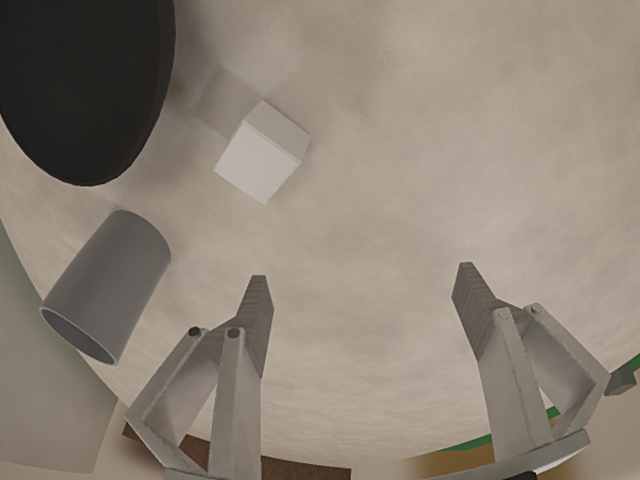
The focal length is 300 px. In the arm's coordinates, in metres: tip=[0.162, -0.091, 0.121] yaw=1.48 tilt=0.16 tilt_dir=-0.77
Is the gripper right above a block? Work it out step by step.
Block: pixel (262, 153)
Spot straight below the gripper: (365, 183)
Error right in the image ≈ -0.052 m
Error up in the image ≈ 0.040 m
Image right, in the arm's axes = (cos(yaw), sin(yaw)) = (cos(1.48), sin(1.48)) = (0.091, 0.996)
Image up, in the arm's axes = (-sin(yaw), cos(yaw)) = (-0.996, 0.091)
Move = error right × image right + error up × image up = -0.052 × (0.091, 0.996) + 0.040 × (-0.996, 0.091) = (-0.045, -0.048) m
Goal = tip + move = (0.162, -0.091) + (-0.045, -0.048) = (0.117, -0.139) m
Length of the move = √((-0.045)² + (-0.048)²) = 0.066 m
Lined up (within 0.02 m)? 0.066 ≥ 0.02, so no
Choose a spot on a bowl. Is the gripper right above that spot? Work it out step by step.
Bowl: pixel (81, 66)
Spot straight below the gripper: (365, 183)
Error right in the image ≈ -0.194 m
Error up in the image ≈ 0.110 m
Image right, in the arm's axes = (cos(yaw), sin(yaw)) = (cos(1.48), sin(1.48)) = (0.091, 0.996)
Image up, in the arm's axes = (-sin(yaw), cos(yaw)) = (-0.996, 0.091)
Move = error right × image right + error up × image up = -0.194 × (0.091, 0.996) + 0.110 × (-0.996, 0.091) = (-0.127, -0.183) m
Goal = tip + move = (0.162, -0.091) + (-0.127, -0.183) = (0.035, -0.274) m
Length of the move = √((-0.127)² + (-0.183)²) = 0.223 m
Lined up (within 0.02 m)? 0.223 ≥ 0.02, so no
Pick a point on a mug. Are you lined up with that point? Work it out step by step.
Mug: pixel (107, 286)
Spot straight below the gripper: (365, 183)
Error right in the image ≈ -0.185 m
Error up in the image ≈ -0.036 m
Image right, in the arm's axes = (cos(yaw), sin(yaw)) = (cos(1.48), sin(1.48)) = (0.091, 0.996)
Image up, in the arm's axes = (-sin(yaw), cos(yaw)) = (-0.996, 0.091)
Move = error right × image right + error up × image up = -0.185 × (0.091, 0.996) + (-0.036) × (-0.996, 0.091) = (0.019, -0.188) m
Goal = tip + move = (0.162, -0.091) + (0.019, -0.188) = (0.181, -0.279) m
Length of the move = √(0.019² + (-0.188)²) = 0.189 m
Lined up (within 0.02 m)? 0.189 ≥ 0.02, so no
